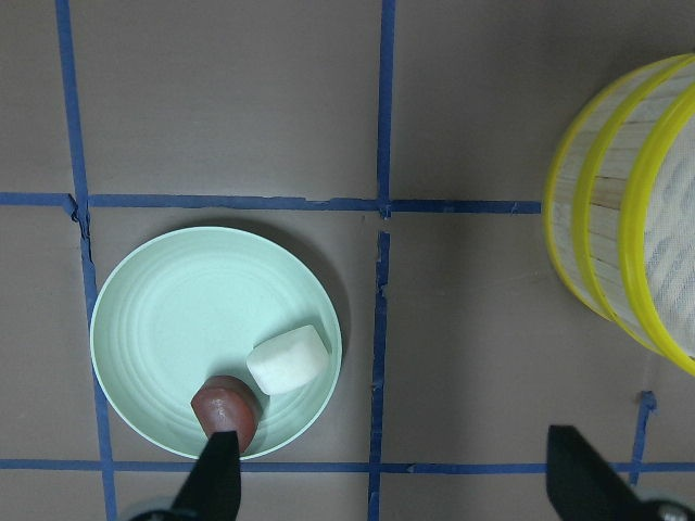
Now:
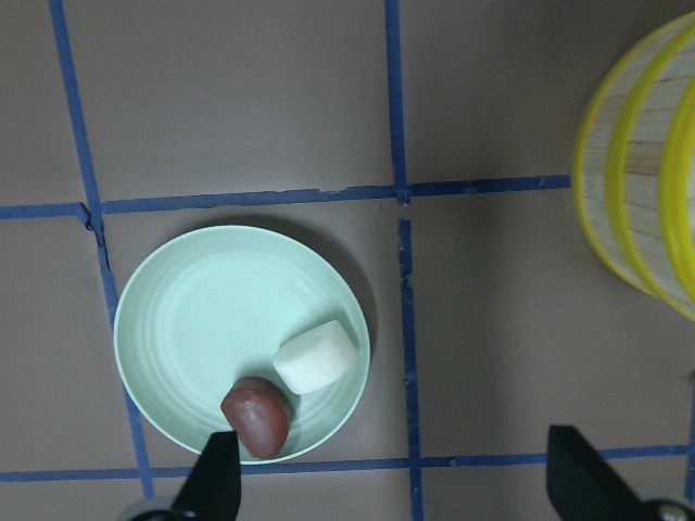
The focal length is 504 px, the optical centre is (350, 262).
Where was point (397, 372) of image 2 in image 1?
[367, 379]
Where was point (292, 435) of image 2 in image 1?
[259, 435]
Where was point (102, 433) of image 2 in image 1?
[68, 424]
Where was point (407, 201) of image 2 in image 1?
[388, 215]
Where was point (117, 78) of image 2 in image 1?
[115, 74]
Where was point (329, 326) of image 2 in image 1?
[304, 330]
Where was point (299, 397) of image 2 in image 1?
[268, 398]
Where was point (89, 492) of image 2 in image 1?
[49, 482]
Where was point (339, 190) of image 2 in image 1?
[324, 200]
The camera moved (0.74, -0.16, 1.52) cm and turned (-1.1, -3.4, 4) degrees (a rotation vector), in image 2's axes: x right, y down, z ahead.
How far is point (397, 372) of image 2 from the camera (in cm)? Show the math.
Match in image 1: (367, 379)
Lens distortion: small
Without the rotation = (367, 379) rotated by (1.1, 3.4, -4) degrees = (405, 367)
Disparity in x = 405 - 397 = 8 px, too small to triangulate
Depth by eye: about 42.4 cm
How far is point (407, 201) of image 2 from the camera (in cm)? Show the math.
Match in image 1: (388, 215)
Lens distortion: small
Without the rotation = (388, 215) rotated by (1.1, 3.4, -4) degrees = (415, 201)
Disparity in x = 415 - 407 = 8 px, too small to triangulate
Depth by eye: about 38.9 cm
